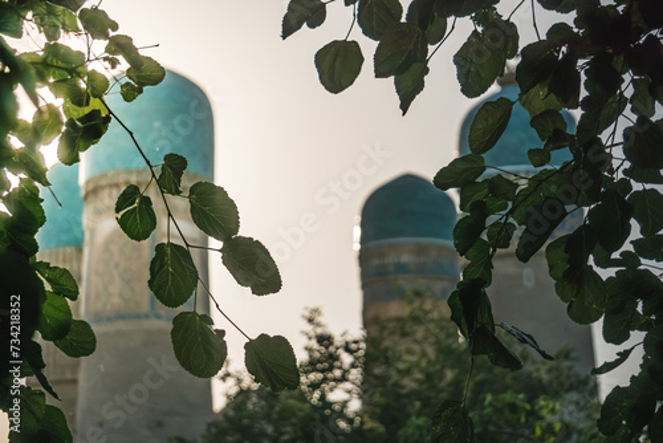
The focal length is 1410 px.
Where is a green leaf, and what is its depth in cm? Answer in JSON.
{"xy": [478, 64], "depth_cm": 163.4}
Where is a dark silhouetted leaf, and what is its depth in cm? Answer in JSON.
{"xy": [173, 275], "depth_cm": 149.5}
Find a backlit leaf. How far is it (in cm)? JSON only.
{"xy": [198, 345], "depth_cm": 146.3}
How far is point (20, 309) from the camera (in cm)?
120.9
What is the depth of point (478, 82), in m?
1.634
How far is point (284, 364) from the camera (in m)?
1.447
